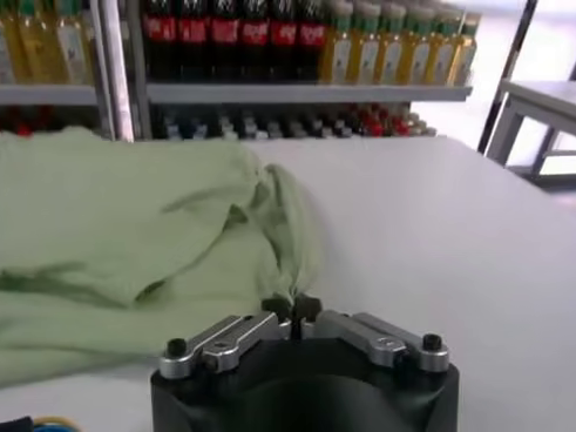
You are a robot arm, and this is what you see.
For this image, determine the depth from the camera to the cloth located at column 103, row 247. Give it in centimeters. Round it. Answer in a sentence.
The camera sees the cloth located at column 103, row 247 at a depth of 27 centimeters.
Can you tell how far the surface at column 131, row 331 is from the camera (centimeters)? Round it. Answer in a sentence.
In this image, the depth of the surface at column 131, row 331 is roughly 23 centimeters.
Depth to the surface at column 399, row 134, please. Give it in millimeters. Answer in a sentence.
The camera is separated from the surface at column 399, row 134 by 1118 millimeters.
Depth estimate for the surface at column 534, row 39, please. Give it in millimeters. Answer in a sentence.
The surface at column 534, row 39 has a depth from the camera of 1789 millimeters.
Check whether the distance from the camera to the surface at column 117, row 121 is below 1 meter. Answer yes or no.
Yes.
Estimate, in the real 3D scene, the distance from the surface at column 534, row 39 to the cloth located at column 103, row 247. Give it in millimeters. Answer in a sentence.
From the surface at column 534, row 39 to the cloth located at column 103, row 247 it is 2139 millimeters.
